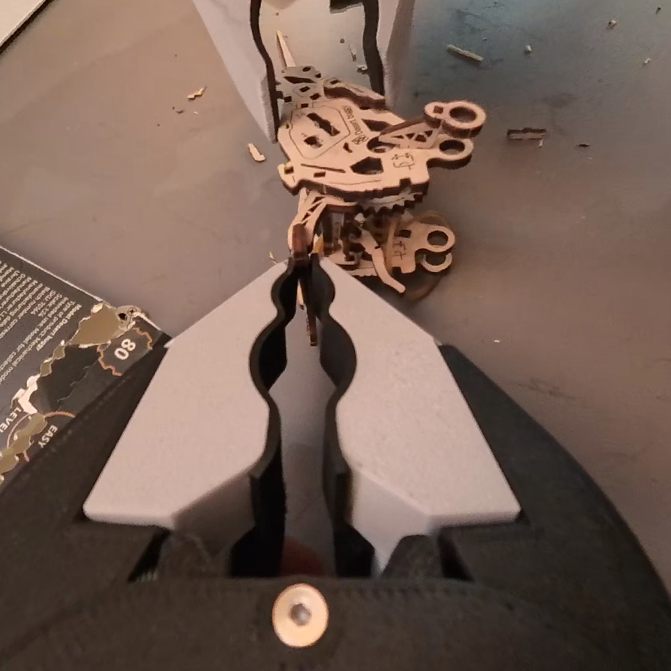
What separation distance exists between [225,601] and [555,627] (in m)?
0.036

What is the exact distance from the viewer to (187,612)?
0.050 meters

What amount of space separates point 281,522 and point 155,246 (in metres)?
0.126

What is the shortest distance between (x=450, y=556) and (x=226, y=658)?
0.031 meters

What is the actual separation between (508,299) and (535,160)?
0.080 metres

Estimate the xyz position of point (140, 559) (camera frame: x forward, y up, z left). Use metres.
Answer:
(0.058, -0.029, 0.026)

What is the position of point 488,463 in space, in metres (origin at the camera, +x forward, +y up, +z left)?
(0.074, -0.020, -0.024)

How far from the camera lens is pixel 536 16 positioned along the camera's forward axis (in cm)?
26.0

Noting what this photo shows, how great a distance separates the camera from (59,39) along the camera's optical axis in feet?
0.782

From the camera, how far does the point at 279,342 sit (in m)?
0.104

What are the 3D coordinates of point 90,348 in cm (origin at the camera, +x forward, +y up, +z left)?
(14.0, -0.4, 8.1)

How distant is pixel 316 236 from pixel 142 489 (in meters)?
0.109

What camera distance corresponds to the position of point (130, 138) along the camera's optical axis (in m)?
0.213

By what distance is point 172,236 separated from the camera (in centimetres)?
19.3

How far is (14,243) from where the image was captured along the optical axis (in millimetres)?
187

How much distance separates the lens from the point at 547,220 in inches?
8.09

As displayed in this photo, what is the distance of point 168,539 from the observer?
0.201 feet
